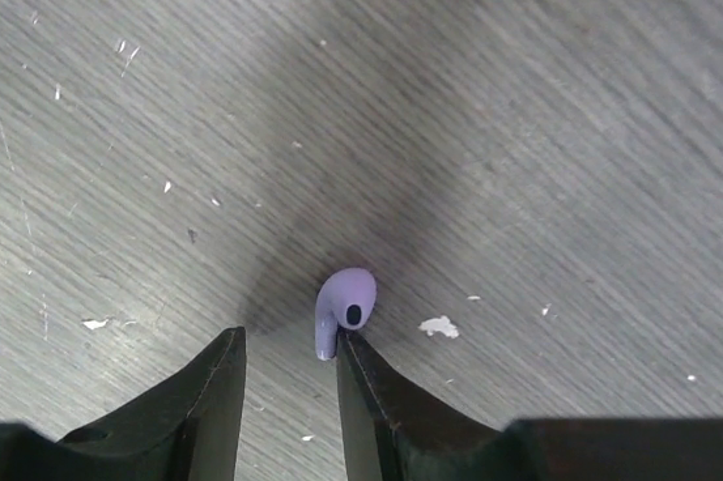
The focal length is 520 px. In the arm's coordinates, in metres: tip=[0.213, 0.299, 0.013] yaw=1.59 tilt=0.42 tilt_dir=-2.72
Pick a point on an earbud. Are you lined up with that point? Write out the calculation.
Earbud: pixel (347, 297)
Going straight down, the gripper lands at: (291, 333)
Error right in the image ~ 0.016 m
Error up in the image ~ 0.020 m
Image right, in the arm's axes = (cos(yaw), sin(yaw)) = (cos(1.59), sin(1.59)) = (-0.019, 1.000)
Image up, in the arm's axes = (-sin(yaw), cos(yaw)) = (-1.000, -0.019)
Move = error right * image right + error up * image up = 0.016 * (-0.019, 1.000) + 0.020 * (-1.000, -0.019) = (-0.020, 0.016) m
Goal = tip + move = (0.213, 0.299) + (-0.020, 0.016) = (0.193, 0.315) m
Distance to move = sqrt((-0.020)**2 + 0.016**2) = 0.026 m
Lined up (within 0.02 m)? 0.026 >= 0.02, so no
